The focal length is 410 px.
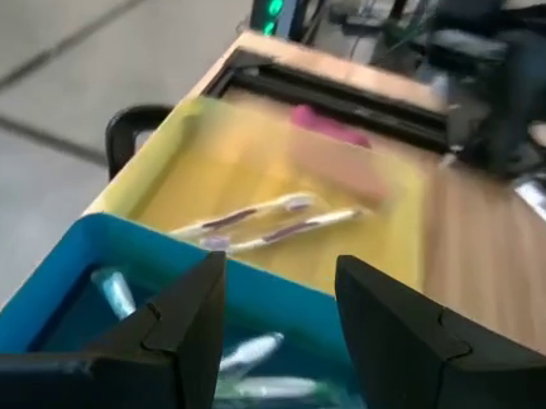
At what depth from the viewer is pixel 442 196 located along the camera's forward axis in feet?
1.649

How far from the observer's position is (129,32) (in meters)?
2.417

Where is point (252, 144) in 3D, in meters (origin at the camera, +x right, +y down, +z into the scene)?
(-0.024, -0.068, 0.462)

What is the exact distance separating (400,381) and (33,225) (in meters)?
1.540

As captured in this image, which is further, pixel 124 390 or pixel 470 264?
pixel 470 264

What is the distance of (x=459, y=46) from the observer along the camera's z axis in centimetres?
27.9

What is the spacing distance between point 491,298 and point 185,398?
16.47 inches

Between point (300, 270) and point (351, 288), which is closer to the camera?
point (351, 288)

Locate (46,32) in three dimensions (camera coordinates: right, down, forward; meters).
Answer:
(-1.298, -0.988, 2.251)

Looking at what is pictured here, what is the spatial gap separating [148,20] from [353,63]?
2291 millimetres

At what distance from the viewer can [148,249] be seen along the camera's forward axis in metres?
0.313

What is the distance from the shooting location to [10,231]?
1.319 m

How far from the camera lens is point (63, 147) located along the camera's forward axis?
5.403ft

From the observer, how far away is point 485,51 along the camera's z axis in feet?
0.890

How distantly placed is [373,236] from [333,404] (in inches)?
7.14

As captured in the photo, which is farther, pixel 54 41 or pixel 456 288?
pixel 54 41

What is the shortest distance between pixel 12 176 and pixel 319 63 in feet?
4.439

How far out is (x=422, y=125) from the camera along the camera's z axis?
22.83 inches

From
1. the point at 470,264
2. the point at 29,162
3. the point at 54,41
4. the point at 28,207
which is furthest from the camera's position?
the point at 54,41

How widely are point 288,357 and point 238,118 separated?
9.99 inches

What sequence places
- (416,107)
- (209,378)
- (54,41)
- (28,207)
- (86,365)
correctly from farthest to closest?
(54,41)
(28,207)
(416,107)
(209,378)
(86,365)

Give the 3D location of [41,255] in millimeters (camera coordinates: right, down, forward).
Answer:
(-756, 167, 1280)

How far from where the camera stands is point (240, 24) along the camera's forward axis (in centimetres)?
274.7
